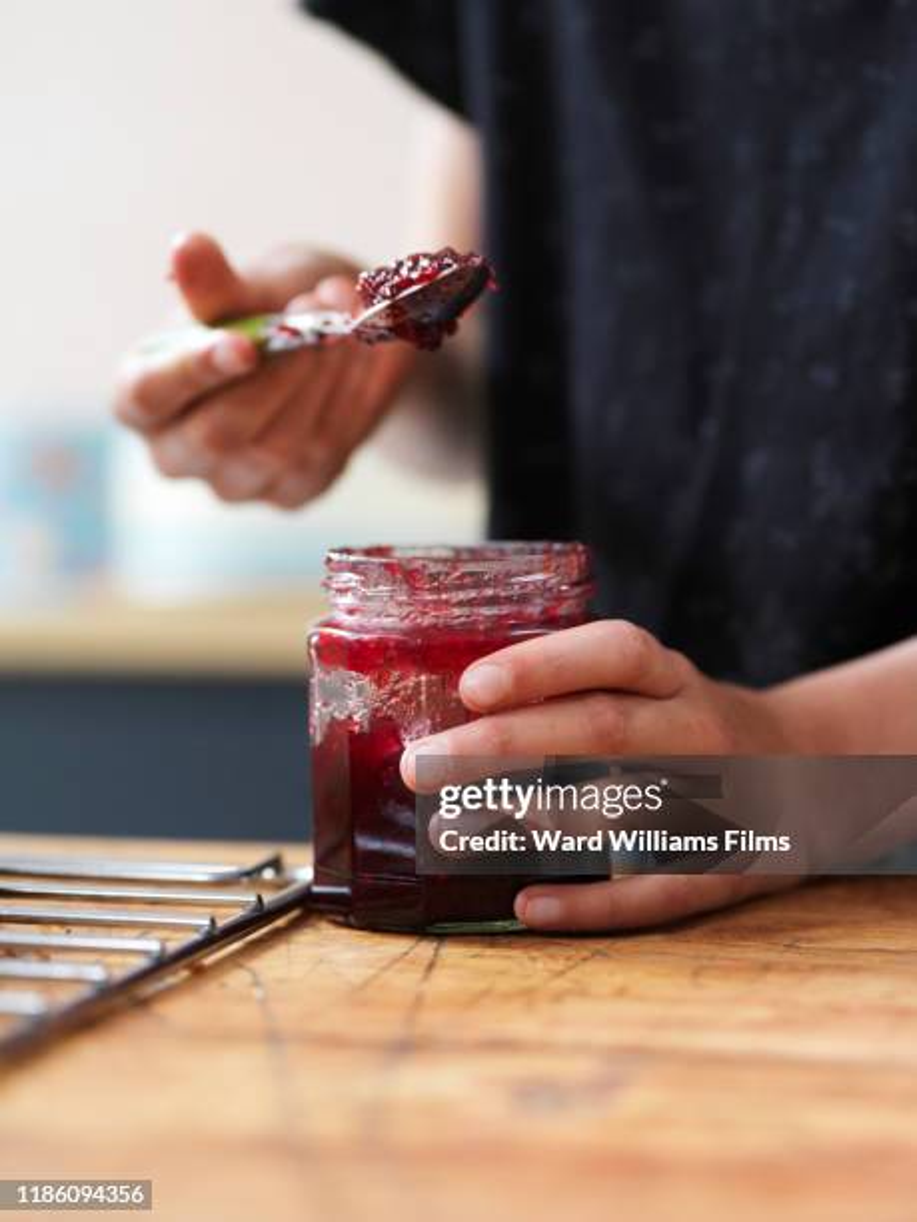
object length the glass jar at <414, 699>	10 centimetres
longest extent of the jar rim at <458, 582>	7 centimetres
